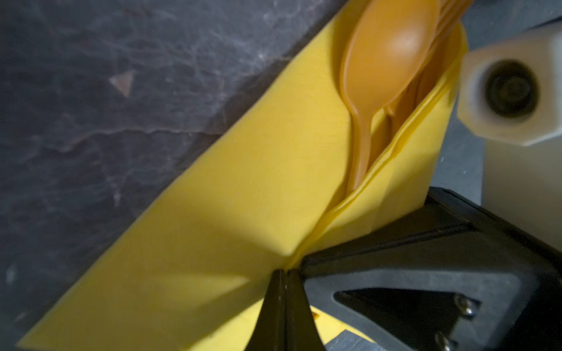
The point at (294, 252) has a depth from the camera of 91 millimetres.
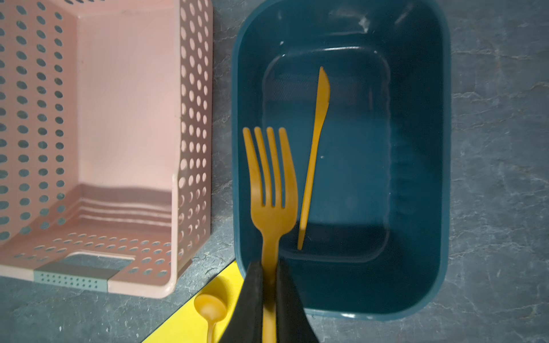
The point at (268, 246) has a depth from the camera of 89 millimetres.
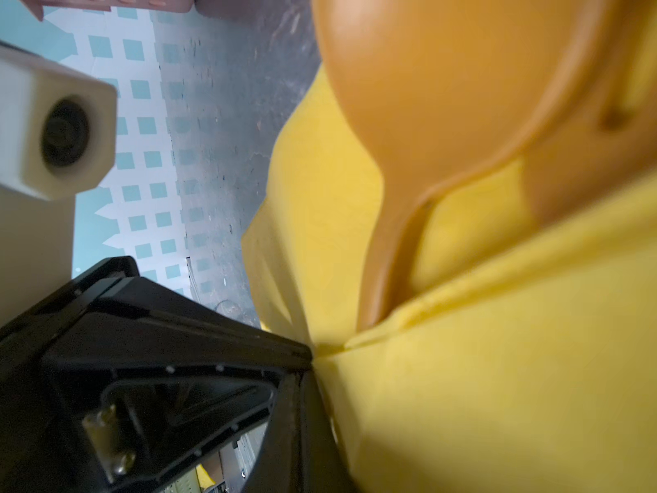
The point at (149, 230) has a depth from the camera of 560 millimetres.
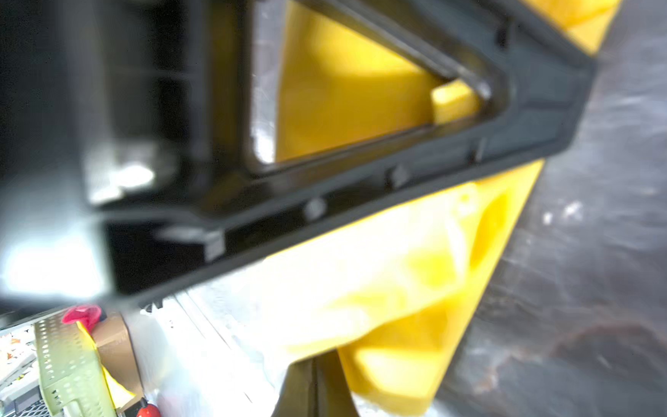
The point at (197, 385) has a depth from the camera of 284 millimetres.
